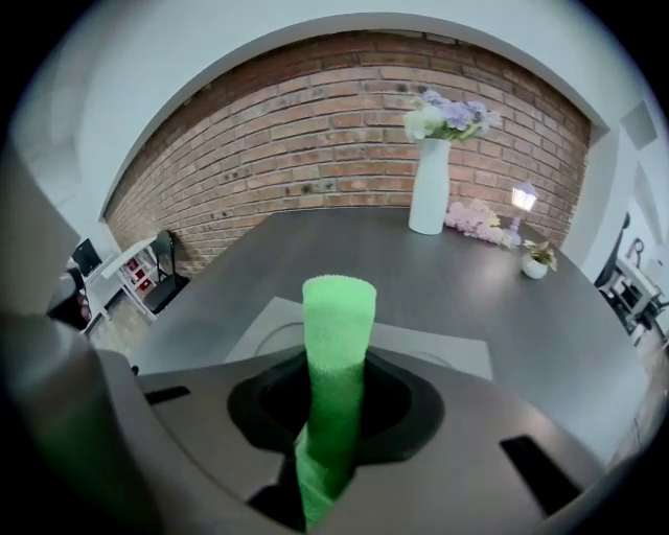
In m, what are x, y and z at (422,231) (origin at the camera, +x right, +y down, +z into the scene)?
(0.229, -0.098, 0.386)

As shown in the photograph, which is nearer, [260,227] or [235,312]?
[235,312]

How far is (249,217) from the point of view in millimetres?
724

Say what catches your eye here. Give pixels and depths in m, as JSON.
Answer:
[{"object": "box", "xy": [444, 351], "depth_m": 0.114}, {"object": "green cloth", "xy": [336, 359], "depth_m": 0.081}]

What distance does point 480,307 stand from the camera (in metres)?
0.191

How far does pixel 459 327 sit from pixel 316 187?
635 mm

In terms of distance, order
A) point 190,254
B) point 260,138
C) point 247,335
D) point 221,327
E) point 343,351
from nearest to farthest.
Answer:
point 343,351, point 247,335, point 221,327, point 260,138, point 190,254

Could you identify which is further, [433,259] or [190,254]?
[190,254]

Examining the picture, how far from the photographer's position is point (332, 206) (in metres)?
0.630

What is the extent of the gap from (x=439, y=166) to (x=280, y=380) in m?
0.451

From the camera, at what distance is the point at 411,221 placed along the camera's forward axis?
0.408m

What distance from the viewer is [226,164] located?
564 millimetres

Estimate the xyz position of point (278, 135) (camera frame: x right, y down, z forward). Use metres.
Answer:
(-0.227, -0.512, 0.480)

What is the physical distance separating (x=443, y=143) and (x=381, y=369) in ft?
1.412

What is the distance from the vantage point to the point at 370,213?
0.540 m

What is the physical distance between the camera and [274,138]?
48.8 centimetres

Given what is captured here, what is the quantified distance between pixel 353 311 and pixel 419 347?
0.084 meters

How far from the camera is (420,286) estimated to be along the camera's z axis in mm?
245
